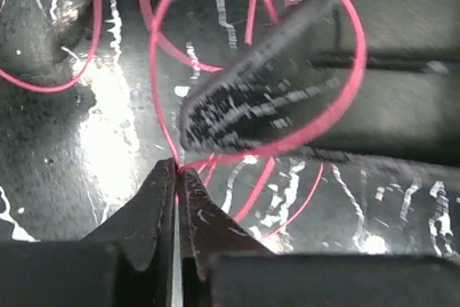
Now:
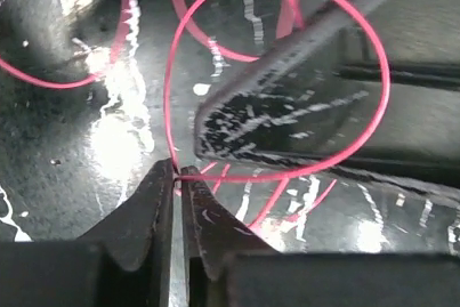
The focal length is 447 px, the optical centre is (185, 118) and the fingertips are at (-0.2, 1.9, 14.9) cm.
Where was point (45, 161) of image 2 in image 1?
[38, 160]
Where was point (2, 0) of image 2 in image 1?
out of view
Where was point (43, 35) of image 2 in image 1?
[35, 45]
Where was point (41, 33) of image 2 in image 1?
[32, 43]
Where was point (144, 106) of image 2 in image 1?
[129, 108]
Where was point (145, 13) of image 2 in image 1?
[127, 22]
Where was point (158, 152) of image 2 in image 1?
[144, 150]
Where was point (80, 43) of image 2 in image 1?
[68, 51]
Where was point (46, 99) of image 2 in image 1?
[38, 103]
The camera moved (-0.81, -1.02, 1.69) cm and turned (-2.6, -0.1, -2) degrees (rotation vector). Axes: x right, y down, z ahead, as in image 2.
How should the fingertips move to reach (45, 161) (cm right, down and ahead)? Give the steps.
Match in image 1: (38, 160)
Lens distortion: small
With the camera's turn undone = (38, 160) rotated by (2.6, 0.1, 2) degrees = (38, 134)
Disparity in y = 134 − 161 = -27 px
Pixels from centre = 134 − 118 = 16 px
Depth = (focal length × move down − pixels from centre × move ahead) ÷ disparity = (447 × (-1.02) − 16 × 1.69) ÷ (-27) = (-455.94 − 27.04) ÷ (-27) = -482.98 ÷ (-27) = 17.9 cm
Right of the camera = (x − centre x) × depth ÷ focal length = (45 − 185) × 17.9 ÷ 447 = -5.6 cm
Down from the camera = (y − centre y) × depth ÷ focal length = (161 − 118) × 17.9 ÷ 447 = 1.7 cm
From the fingertips = (right, down, depth) − fingertips = (-5.6, 1.7, 17.9) − (-0.2, 1.9, 14.9) = (-5.4, -0.2, 3.0) cm
Between the fingers? no
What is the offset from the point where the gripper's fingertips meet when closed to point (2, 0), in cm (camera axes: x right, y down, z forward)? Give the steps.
Match in image 1: out of view, so can't triangulate
Depth ≈ 15.7 cm
Right of the camera = (x − centre x) × depth ÷ focal length = (2 − 185) × 15.7 ÷ 447 = -6.4 cm
Down from the camera = (y − centre y) × depth ÷ focal length = (0 − 118) × 15.7 ÷ 447 = -4.1 cm
From the fingertips = (right, down, depth) − fingertips = (-6.4, -4.1, 15.7) − (-0.2, 1.9, 14.9) = (-6.2, -6.0, 0.8) cm
Between the fingers? no
